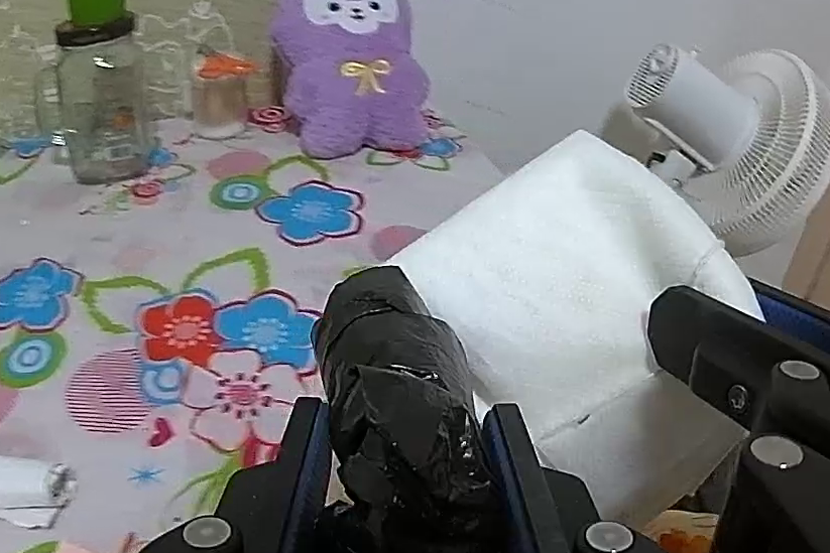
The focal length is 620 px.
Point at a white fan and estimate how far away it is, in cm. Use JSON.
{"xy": [749, 150], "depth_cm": 65.8}
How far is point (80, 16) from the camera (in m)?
0.427
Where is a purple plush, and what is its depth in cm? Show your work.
Pixel: (341, 27)
Edge pixels: (288, 63), (410, 41)
Span in pixels = √((410 − 288)² + (63 − 41)²) = 124 px
Physical span ≈ 11.6 cm
Distance = focal length × physical span ÷ span in pixels = 620 × 11.6 ÷ 124 = 58.0 cm
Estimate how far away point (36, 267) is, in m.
0.397
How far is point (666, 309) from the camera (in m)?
0.121
